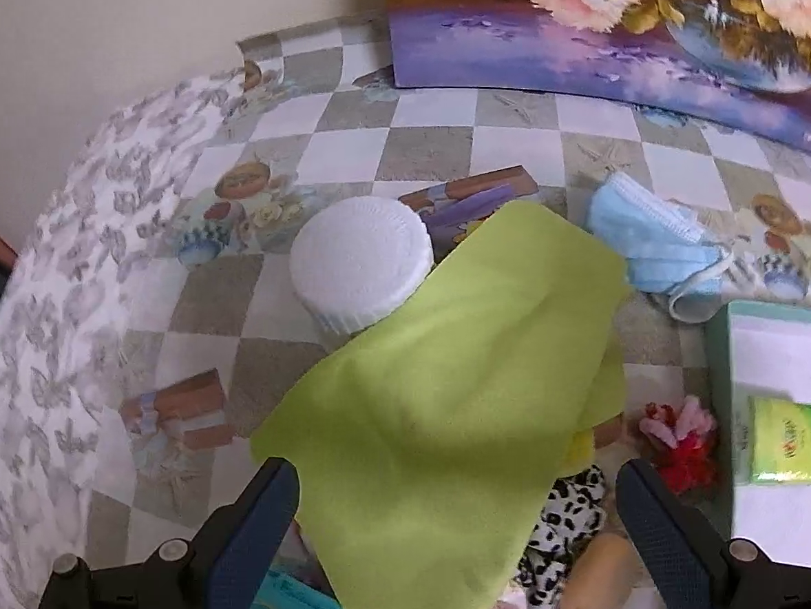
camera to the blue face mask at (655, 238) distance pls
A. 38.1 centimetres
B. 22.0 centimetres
B
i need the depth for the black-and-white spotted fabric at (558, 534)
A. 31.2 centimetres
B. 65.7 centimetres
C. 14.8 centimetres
C
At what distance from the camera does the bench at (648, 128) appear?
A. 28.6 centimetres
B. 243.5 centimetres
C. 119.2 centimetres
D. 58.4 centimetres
A
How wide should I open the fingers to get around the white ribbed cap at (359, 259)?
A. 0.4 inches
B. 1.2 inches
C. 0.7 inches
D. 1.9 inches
D
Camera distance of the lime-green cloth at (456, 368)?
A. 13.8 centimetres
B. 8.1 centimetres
A
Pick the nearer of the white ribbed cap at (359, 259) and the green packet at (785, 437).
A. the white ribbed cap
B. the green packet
A
